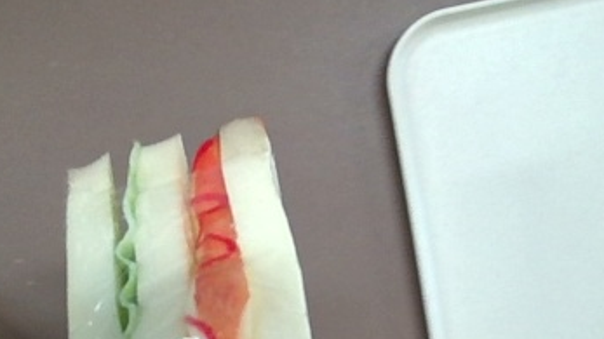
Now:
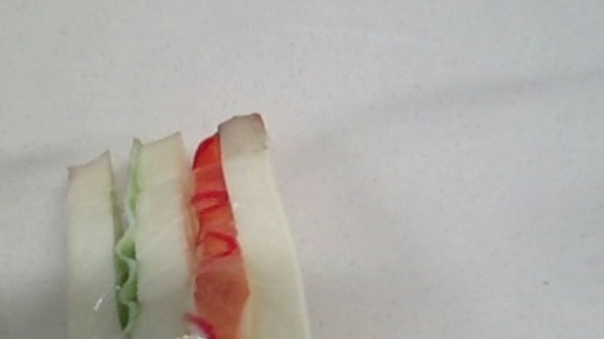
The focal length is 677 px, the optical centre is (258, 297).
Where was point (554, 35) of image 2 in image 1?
out of view
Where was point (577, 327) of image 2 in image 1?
out of view
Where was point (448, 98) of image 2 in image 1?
out of view
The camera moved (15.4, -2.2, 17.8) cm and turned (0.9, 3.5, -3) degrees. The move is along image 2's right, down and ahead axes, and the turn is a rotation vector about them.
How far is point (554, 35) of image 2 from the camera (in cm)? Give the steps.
Match in image 1: out of view, so can't triangulate
Depth ≈ 19.0 cm
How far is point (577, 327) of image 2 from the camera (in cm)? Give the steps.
Match in image 1: out of view, so can't triangulate
Depth ≈ 20.3 cm
